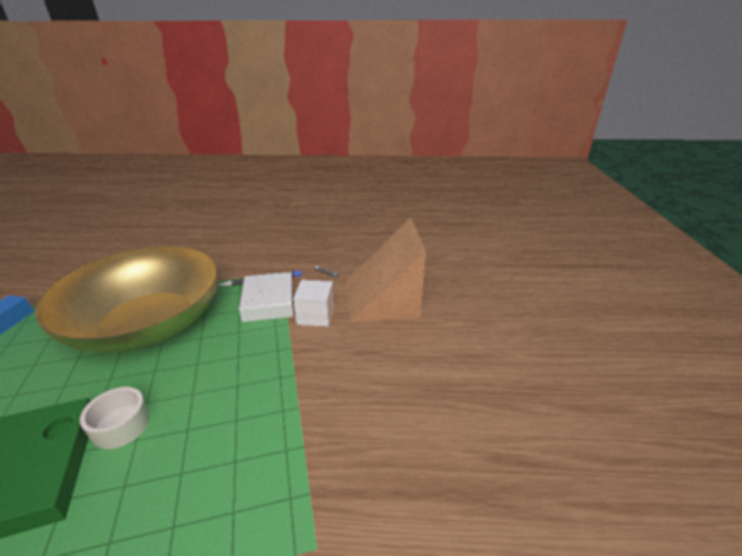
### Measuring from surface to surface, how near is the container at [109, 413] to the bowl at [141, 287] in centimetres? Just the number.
4

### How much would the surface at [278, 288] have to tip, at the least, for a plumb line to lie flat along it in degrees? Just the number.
90

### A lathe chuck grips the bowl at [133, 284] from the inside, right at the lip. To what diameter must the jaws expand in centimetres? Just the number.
17

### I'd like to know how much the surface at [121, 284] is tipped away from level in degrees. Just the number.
42

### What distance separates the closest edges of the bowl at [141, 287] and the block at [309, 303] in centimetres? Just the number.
8

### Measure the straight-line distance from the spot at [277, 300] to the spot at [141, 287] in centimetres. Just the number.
18

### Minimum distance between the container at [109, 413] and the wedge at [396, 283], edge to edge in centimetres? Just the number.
21

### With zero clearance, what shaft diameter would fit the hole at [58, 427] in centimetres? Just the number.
2

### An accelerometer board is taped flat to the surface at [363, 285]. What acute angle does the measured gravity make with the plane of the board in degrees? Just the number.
43

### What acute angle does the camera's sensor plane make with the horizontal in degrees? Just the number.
57

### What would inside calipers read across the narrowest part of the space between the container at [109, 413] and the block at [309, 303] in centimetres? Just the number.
16

